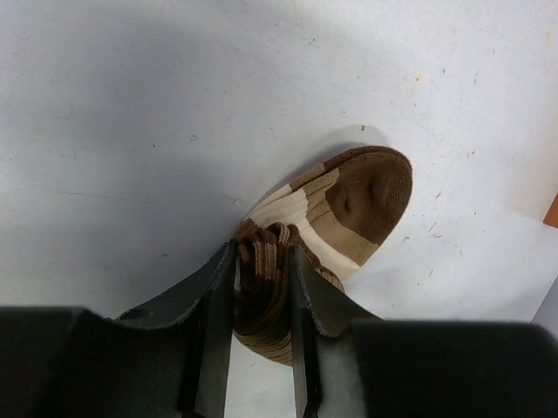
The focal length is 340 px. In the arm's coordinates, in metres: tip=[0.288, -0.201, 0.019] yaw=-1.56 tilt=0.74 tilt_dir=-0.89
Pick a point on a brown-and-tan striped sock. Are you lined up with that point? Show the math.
Brown-and-tan striped sock: pixel (337, 212)
Spot straight below the gripper: (264, 251)
Error right in the image ≈ 0.043 m
Error up in the image ≈ 0.008 m
Image right, in the arm's axes = (cos(yaw), sin(yaw)) = (cos(-1.56), sin(-1.56)) = (0.011, -1.000)
Image up, in the arm's axes = (-sin(yaw), cos(yaw)) = (1.000, 0.011)
Move = error right × image right + error up × image up = 0.043 × (0.011, -1.000) + 0.008 × (1.000, 0.011) = (0.008, -0.043) m
Goal = tip + move = (0.288, -0.201) + (0.008, -0.043) = (0.296, -0.244) m
Length of the move = √(0.008² + (-0.043)²) = 0.044 m
Lined up (within 0.02 m)? 0.044 ≥ 0.02, so no
